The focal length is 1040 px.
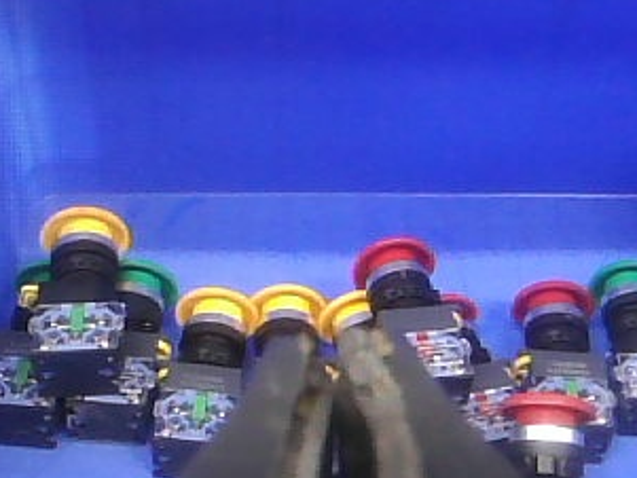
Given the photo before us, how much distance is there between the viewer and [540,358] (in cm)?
46.4

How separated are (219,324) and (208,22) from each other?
14.3 cm

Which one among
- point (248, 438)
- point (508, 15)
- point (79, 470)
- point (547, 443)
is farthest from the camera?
point (508, 15)

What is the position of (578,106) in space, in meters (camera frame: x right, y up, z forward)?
(0.136, 0.069, 0.539)

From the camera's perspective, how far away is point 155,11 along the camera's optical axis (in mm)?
483

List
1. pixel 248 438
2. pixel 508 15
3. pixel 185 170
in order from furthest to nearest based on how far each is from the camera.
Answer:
1. pixel 185 170
2. pixel 508 15
3. pixel 248 438

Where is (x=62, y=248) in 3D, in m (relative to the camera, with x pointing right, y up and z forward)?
(-0.110, -0.004, 0.449)

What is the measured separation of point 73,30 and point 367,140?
16.0 centimetres

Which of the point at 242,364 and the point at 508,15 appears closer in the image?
the point at 242,364

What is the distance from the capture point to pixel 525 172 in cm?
56.8

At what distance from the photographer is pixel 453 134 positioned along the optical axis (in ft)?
1.792

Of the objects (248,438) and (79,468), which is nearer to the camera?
(248,438)

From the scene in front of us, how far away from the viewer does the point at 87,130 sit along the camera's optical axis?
529 millimetres

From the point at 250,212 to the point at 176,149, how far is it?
52 mm

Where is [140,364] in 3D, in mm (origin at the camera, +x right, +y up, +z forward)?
(-75, -53, 445)

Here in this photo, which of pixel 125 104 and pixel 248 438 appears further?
pixel 125 104

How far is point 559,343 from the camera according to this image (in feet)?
1.553

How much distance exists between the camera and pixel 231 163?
55.1 cm

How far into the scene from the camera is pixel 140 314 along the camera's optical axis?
461 millimetres

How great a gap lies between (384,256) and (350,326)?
36mm

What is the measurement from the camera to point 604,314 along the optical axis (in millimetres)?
497

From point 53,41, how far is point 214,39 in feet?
0.249

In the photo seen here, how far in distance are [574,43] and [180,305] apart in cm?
23.1
